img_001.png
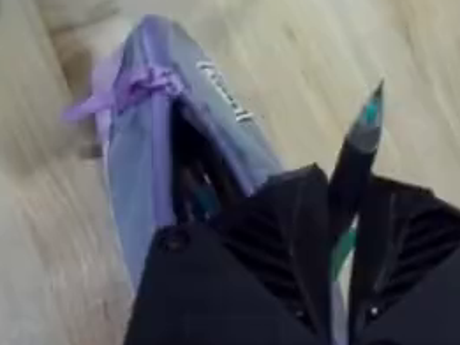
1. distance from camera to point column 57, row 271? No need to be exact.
372 millimetres.
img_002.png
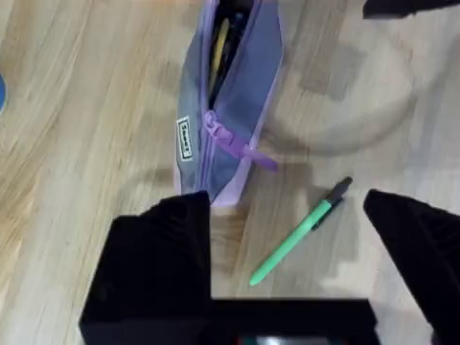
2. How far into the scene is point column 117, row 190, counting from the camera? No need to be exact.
368 millimetres.
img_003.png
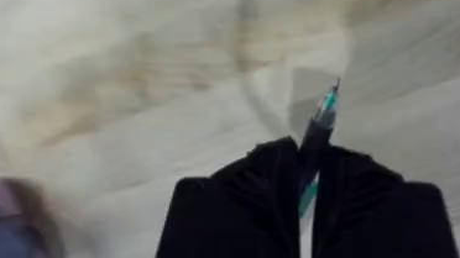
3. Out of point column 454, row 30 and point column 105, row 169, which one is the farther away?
Point column 105, row 169.
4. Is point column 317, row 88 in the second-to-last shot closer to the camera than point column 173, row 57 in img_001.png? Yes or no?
No.
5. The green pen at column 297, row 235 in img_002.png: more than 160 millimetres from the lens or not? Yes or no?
Yes.
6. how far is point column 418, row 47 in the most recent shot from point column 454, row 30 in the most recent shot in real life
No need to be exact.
22 millimetres.
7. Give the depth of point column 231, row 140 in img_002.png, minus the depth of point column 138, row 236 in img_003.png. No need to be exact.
-64 millimetres.
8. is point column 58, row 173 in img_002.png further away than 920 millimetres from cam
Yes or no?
No.
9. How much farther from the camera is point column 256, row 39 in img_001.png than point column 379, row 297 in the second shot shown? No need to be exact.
72 millimetres.
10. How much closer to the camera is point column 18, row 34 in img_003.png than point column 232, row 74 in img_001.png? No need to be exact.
101 millimetres.
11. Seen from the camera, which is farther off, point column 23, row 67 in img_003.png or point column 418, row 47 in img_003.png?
Point column 23, row 67 in img_003.png.
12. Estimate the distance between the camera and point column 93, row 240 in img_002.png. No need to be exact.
365 millimetres.
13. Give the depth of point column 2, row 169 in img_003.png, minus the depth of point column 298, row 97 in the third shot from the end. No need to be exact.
-71 millimetres.
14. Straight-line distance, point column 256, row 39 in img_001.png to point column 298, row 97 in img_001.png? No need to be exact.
48 millimetres.
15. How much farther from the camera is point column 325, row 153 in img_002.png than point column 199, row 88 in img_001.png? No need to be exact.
49 millimetres.
